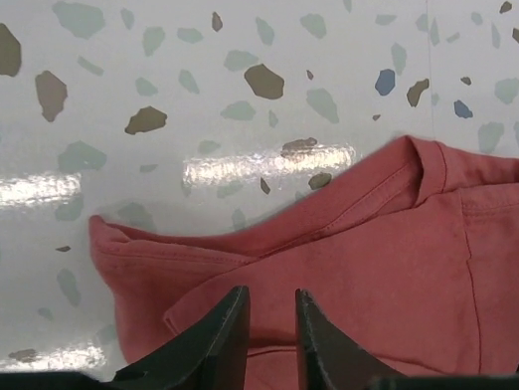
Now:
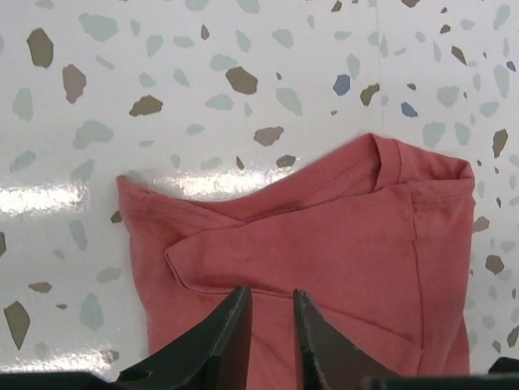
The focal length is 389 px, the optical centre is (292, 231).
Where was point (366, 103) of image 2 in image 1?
[413, 104]
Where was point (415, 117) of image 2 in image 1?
[469, 118]
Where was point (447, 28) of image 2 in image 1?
[508, 6]
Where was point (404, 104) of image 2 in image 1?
[457, 103]
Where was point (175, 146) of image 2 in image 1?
[185, 170]
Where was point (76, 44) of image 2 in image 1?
[50, 43]
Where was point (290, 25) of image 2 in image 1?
[323, 9]
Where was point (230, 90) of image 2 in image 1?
[250, 94]
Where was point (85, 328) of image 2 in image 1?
out of view
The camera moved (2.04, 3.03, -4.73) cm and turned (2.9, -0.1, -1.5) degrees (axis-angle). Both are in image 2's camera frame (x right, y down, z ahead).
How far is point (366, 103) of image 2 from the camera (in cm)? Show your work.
Match in image 1: (413, 104)
Lens distortion: small
Corrected for the turn = (413, 104) rotated by (-2.9, 0.1, 1.5) degrees = (415, 129)
Disparity in x = 415 − 366 = 49 px
Pixels from centre = 415 − 292 = 123 px
Depth = (focal length × move right − pixels from centre × move ahead) / disparity = (389 × 2.04 − 123 × (-4.73)) / 49 = (793.56 − (-581.79)) / 49 = 1375.35 / 49 = 28.1 cm
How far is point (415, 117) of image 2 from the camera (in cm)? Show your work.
Match in image 1: (469, 118)
Lens distortion: small
Corrected for the turn = (469, 118) rotated by (-2.9, 0.1, 1.5) degrees = (470, 144)
Disparity in x = 470 − 415 = 55 px
Pixels from centre = 470 − 292 = 178 px
Depth = (focal length × move right − pixels from centre × move ahead) / disparity = (389 × 2.04 − 178 × (-4.73)) / 55 = (793.56 − (-841.94)) / 55 = 1635.5 / 55 = 29.7 cm
